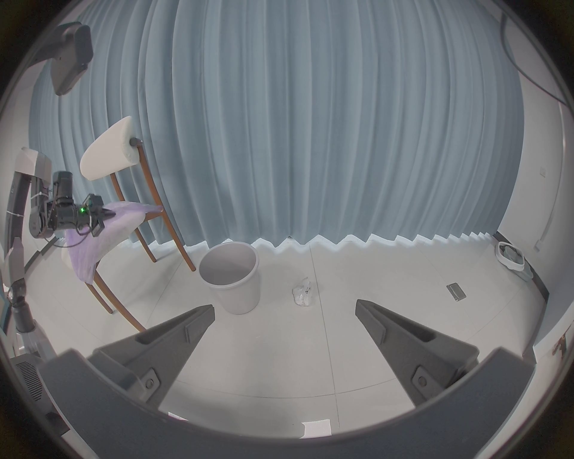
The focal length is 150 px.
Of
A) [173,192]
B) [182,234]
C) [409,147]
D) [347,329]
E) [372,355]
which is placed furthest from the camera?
[182,234]

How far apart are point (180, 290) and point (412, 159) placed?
136.9cm

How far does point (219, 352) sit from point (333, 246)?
79.7 centimetres

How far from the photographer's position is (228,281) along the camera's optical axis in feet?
2.181

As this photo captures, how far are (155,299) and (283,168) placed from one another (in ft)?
3.026

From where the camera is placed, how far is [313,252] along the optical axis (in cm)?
89.2

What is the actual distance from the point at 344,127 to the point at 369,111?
16.3 cm

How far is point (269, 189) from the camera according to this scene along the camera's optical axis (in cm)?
71.2

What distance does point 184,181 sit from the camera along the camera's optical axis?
2.373ft

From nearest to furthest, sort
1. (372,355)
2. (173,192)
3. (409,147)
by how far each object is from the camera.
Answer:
(372,355) → (409,147) → (173,192)

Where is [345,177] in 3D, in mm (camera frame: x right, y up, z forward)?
(286, 259, 690)

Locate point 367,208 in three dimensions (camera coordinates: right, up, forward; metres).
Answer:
(0.468, 0.129, 0.816)

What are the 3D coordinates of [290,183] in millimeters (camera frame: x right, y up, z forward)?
(24, 242, 775)

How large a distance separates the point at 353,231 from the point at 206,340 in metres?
0.962

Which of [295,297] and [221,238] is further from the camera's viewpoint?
[221,238]

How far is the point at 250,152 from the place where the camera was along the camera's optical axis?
691mm

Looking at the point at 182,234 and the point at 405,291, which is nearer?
the point at 405,291

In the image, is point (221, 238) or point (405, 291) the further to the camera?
point (221, 238)

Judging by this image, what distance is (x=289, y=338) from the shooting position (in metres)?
0.494

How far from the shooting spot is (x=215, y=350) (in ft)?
1.436

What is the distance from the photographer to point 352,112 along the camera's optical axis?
521 mm

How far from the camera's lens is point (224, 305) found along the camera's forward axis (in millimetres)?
534

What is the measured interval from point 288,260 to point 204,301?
0.472 meters
